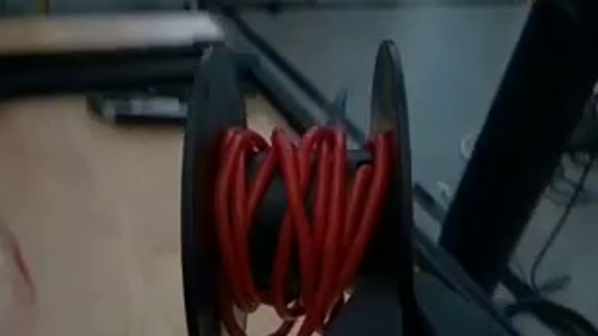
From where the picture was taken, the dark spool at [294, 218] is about 11.5cm away.
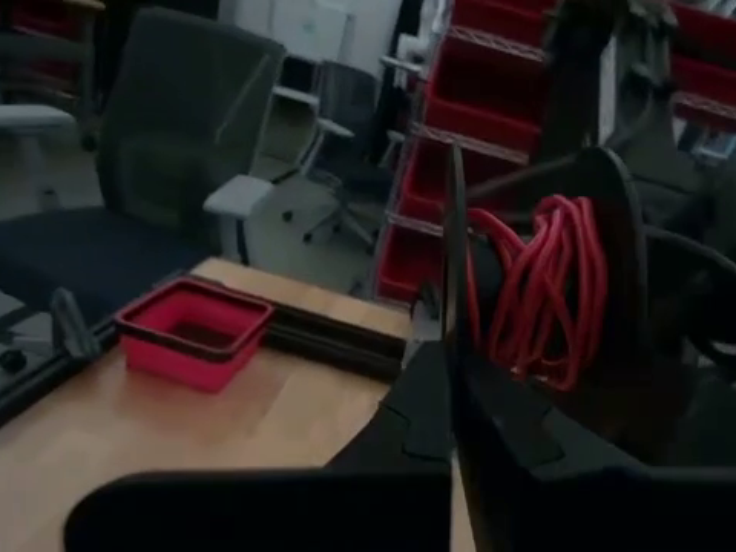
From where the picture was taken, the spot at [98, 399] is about 44.1cm away.
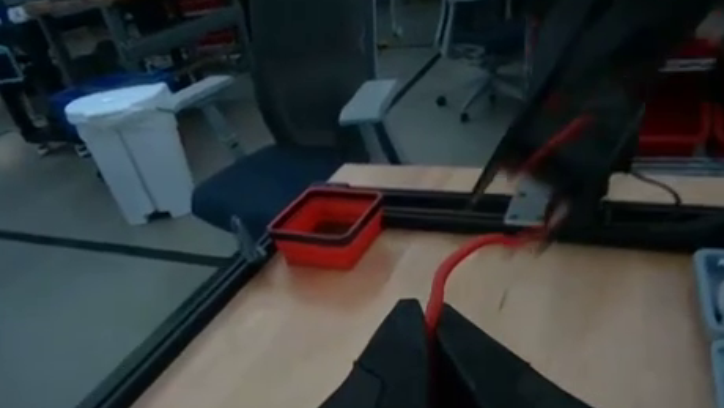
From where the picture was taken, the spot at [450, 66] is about 408.7cm away.
